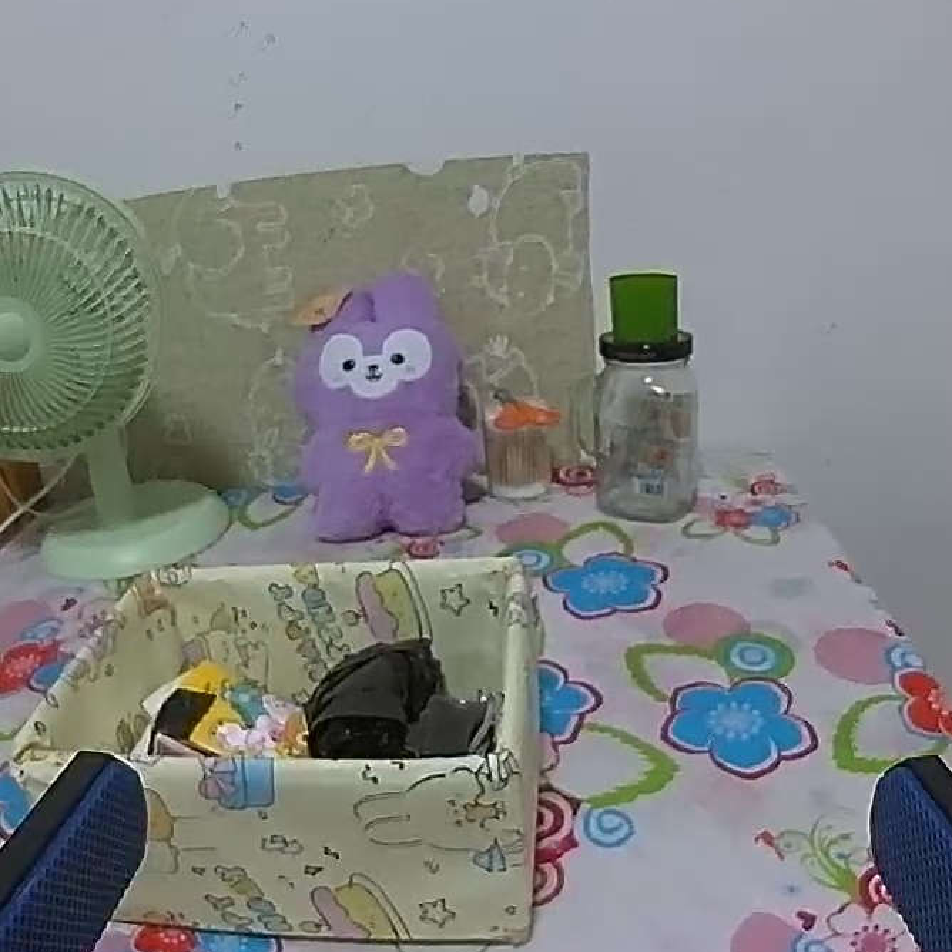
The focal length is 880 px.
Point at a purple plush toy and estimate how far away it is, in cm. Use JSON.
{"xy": [389, 458], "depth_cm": 65.8}
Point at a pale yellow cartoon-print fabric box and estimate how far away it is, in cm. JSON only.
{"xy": [414, 851], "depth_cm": 28.9}
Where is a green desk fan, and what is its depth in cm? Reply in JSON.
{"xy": [26, 284], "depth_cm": 51.7}
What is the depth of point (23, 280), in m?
0.515
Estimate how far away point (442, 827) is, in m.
0.283
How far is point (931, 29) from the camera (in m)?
0.648
